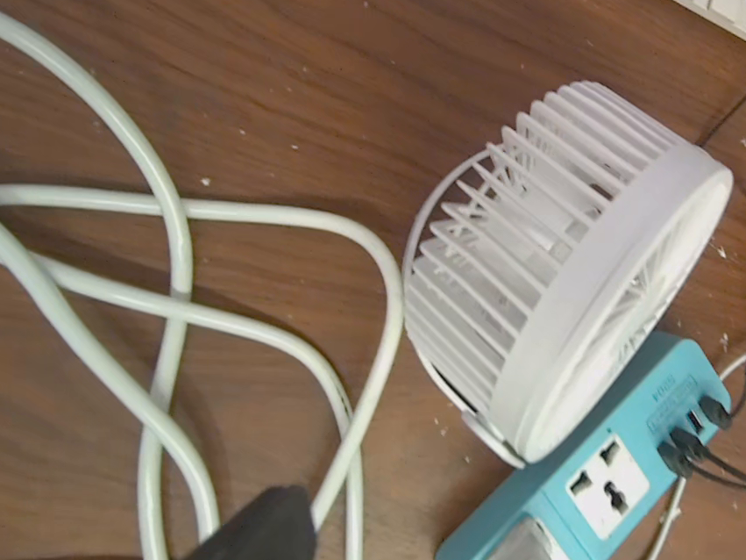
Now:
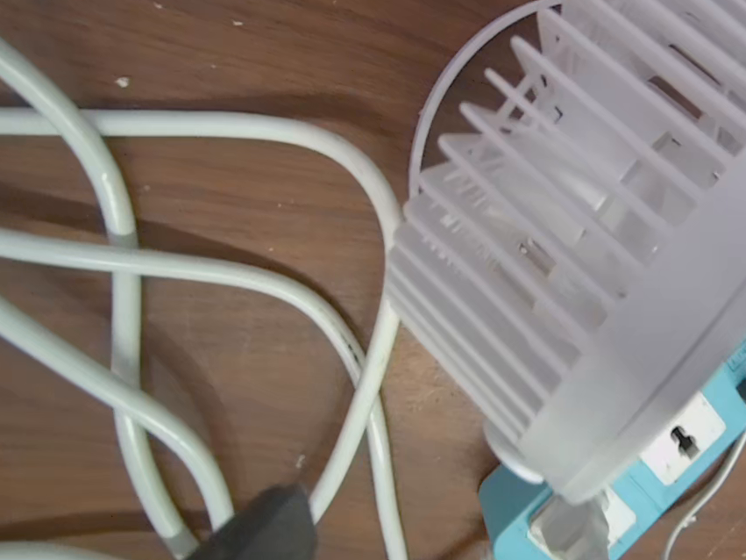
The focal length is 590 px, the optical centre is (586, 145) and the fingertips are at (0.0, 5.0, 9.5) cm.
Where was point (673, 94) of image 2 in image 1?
[584, 176]
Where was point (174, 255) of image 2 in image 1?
[217, 311]
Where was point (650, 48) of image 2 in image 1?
[570, 152]
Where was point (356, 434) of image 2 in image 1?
[340, 476]
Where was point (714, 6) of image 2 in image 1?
[606, 126]
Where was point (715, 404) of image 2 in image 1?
[638, 459]
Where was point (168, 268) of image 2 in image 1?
[211, 319]
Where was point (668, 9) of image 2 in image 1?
[580, 129]
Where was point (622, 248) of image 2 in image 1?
[554, 260]
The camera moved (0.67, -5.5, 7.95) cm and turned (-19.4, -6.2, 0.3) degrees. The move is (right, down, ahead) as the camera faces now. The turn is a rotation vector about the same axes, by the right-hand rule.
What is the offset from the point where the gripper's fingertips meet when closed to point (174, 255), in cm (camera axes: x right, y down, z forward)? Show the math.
Match in image 1: (217, 311)
Lens distortion: small
Corrected for the turn = (217, 311) rotated by (19.4, 6.2, -0.3) degrees = (312, 105)
Shift in y = 105 - 255 = -150 px
Pixels from centre = 105 - 145 = -40 px
Depth = (focal length · move down - pixels from centre · move ahead) / shift = (590 · (-5.5) - (-40) · 7.95) / (-150) = (-3245 - (-318)) / (-150) = -2927 / (-150) = 19.5 cm
Right of the camera ≈ -13.6 cm
Down from the camera ≈ 3.4 cm
From the fingertips = (right, down, depth) - fingertips = (-13.6, 3.4, 19.5) - (0.0, 5.0, 9.5) = (-13.6, -1.6, 10.0) cm
Between the fingers? no
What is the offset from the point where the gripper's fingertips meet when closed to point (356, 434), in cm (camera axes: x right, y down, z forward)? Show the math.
Match in image 1: (340, 476)
Lens distortion: small
Corrected for the turn = (340, 476) rotated by (19.4, 6.2, -0.3) degrees = (436, 242)
Shift in y = 242 - 434 = -192 px
Pixels from centre = 242 - 145 = 97 px
Depth = (focal length · move down - pixels from centre · move ahead) / shift = (590 · (-5.5) - 97 · 7.95) / (-192) = (-3245 - 771.15) / (-192) = -4016.15 / (-192) = 20.9 cm
Right of the camera ≈ -8.2 cm
Down from the camera ≈ 9.6 cm
From the fingertips = (right, down, depth) - fingertips = (-8.2, 9.6, 20.9) - (0.0, 5.0, 9.5) = (-8.2, 4.6, 11.4) cm
Between the fingers? no
